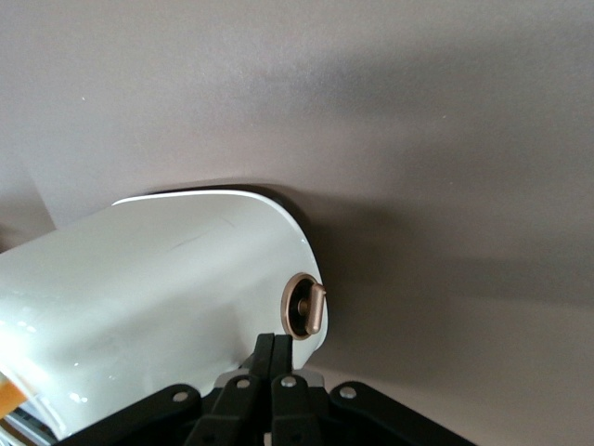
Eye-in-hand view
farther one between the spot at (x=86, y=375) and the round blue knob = round blue knob not found
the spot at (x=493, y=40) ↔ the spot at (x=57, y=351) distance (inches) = 8.4
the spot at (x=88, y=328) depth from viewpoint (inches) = 5.4
